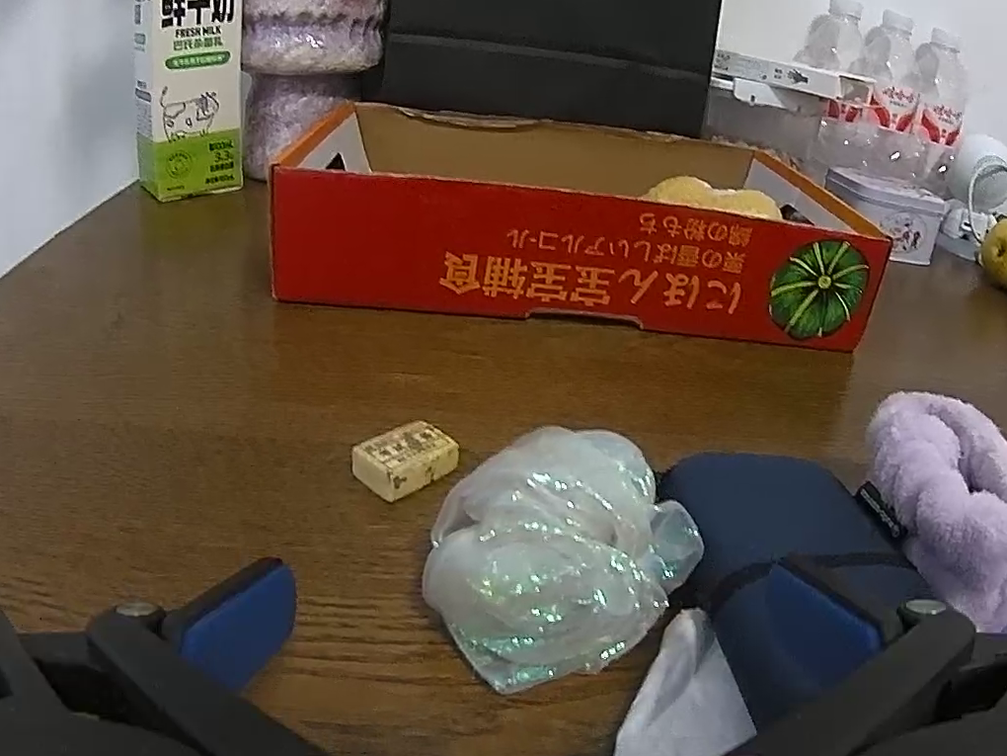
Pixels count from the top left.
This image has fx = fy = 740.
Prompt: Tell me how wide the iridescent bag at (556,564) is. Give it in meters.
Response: 0.066 meters

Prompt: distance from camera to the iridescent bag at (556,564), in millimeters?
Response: 164 millimeters

